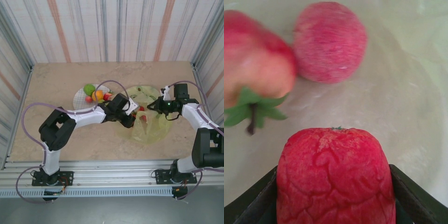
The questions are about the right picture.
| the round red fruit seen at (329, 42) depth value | 4.4 in |
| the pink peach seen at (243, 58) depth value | 3.8 in |
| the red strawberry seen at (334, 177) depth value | 2.7 in |
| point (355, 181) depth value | 2.7 in |
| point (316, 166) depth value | 2.8 in |
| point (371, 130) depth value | 6.7 in |
